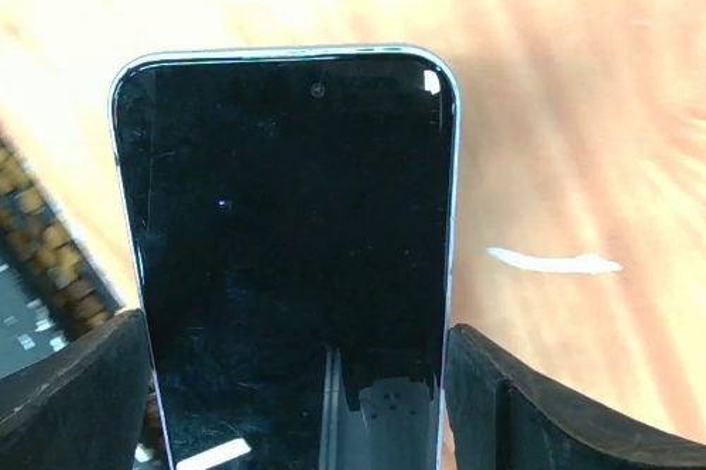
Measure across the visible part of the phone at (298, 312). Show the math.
Real span ~ 7.1 cm
Edge pixels: (146, 315), (448, 310)
Span in the image = sqrt((448 - 146)**2 + (315 - 310)**2) = 302 px
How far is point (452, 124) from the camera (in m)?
0.12
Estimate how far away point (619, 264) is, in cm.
16.2
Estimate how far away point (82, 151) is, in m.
0.16
